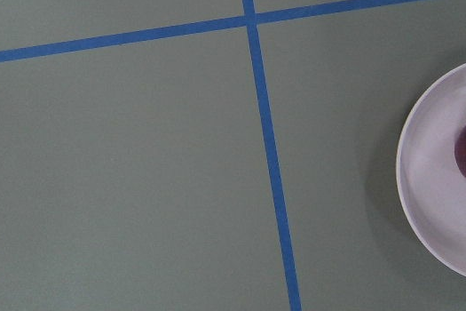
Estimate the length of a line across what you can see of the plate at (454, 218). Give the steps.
Real span ≈ 16.8 cm
Edge pixels: (449, 72), (449, 266)
Apparent span = 266 - 72 = 194 px
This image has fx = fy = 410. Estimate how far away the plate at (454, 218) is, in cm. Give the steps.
Depth = focal length * real span / apparent span = 410 * 16.8 / 194 = 35.5 cm
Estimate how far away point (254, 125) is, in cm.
38.1
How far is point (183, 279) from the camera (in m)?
0.38
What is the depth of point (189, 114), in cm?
38.0
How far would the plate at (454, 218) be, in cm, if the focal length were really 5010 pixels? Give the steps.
Depth = focal length * real span / apparent span = 5010 * 16.8 / 194 = 433.9 cm
